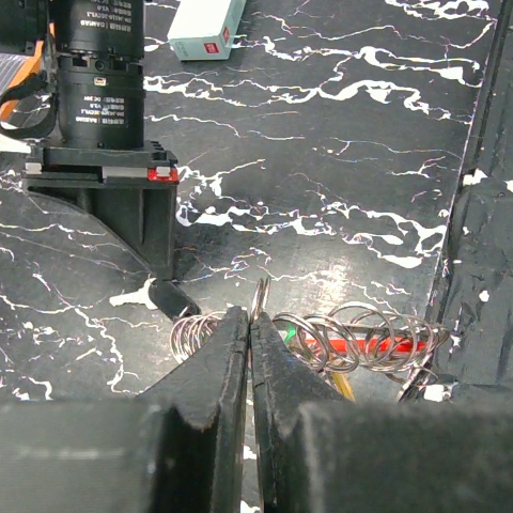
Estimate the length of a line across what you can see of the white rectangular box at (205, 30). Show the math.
Physical size ≈ 6.7 cm
Edge pixels: (169, 30), (236, 30)
Size in pixels = 236 - 169 = 67 px
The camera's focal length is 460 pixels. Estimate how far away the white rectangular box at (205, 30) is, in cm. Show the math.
Depth = focal length · physical size / size in pixels = 460 · 6.7 / 67 = 46.0 cm
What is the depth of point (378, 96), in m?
0.397
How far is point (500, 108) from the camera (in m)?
0.366
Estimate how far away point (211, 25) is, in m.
0.447
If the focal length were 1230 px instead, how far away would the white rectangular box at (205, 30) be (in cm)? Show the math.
Depth = focal length · physical size / size in pixels = 1230 · 6.7 / 67 = 123.0 cm
